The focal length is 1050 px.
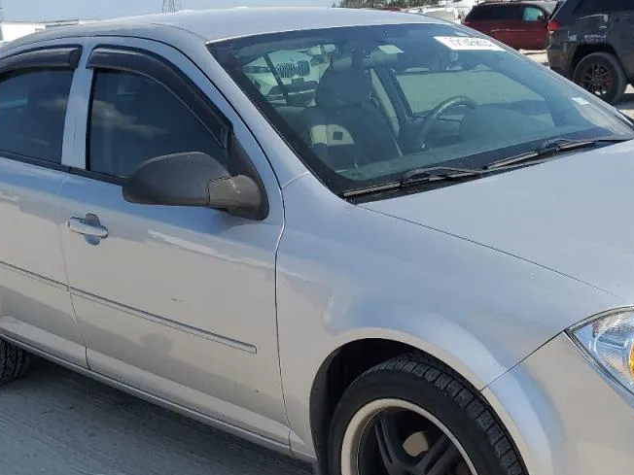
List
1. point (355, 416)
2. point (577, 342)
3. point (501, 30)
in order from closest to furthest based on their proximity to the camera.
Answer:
1. point (577, 342)
2. point (355, 416)
3. point (501, 30)

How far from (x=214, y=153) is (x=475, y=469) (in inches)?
58.5

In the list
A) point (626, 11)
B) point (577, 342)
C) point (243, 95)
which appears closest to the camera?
point (577, 342)

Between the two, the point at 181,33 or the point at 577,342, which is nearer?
the point at 577,342

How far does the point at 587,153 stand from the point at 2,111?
2.69 metres

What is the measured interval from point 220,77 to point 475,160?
91cm

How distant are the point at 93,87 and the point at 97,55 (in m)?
0.13

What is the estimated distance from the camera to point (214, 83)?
12.0 ft

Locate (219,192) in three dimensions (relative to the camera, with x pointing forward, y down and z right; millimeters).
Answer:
(3322, -137, -300)

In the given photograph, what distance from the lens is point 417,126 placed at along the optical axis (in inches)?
144

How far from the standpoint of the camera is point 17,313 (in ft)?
15.6

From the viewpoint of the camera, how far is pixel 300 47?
3.90m

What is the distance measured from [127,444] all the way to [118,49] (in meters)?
1.62

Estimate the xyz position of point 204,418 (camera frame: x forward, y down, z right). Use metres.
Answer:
(3.77, 0.65, -0.40)

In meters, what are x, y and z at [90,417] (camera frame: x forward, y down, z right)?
(4.84, 0.82, -1.02)

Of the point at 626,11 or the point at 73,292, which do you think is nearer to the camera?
the point at 73,292

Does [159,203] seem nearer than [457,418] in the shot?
No

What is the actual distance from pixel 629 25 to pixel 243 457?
1226cm

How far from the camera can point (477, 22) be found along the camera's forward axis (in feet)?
90.3

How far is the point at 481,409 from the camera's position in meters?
2.67

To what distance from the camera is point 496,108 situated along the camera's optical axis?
3903 mm

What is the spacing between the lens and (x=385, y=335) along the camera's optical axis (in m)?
2.90

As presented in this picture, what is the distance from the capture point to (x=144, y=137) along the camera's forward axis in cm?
395
